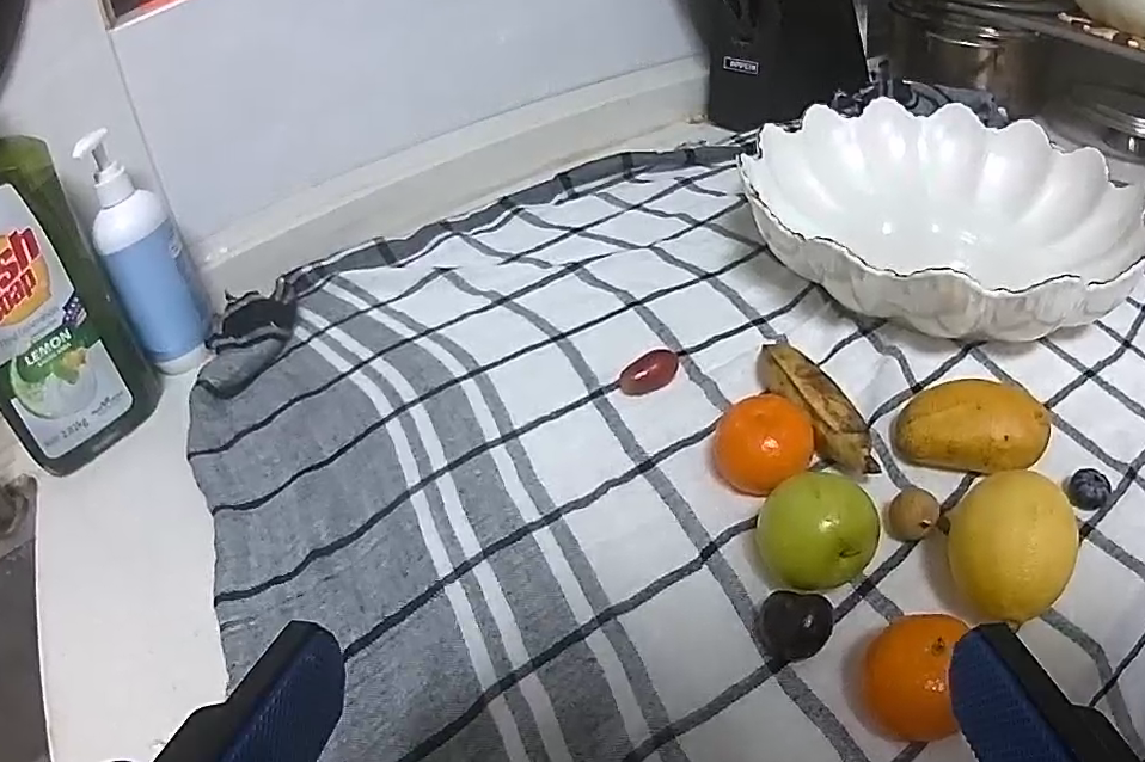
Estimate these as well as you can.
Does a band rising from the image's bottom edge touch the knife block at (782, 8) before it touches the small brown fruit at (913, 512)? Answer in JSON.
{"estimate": "no"}

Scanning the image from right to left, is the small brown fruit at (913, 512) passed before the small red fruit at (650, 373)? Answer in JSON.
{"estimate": "yes"}

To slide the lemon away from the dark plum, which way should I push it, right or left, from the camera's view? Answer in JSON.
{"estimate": "right"}

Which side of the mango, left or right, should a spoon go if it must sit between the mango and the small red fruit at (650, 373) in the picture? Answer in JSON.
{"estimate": "left"}

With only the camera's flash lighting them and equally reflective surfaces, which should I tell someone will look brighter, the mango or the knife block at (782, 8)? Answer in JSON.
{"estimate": "the mango"}

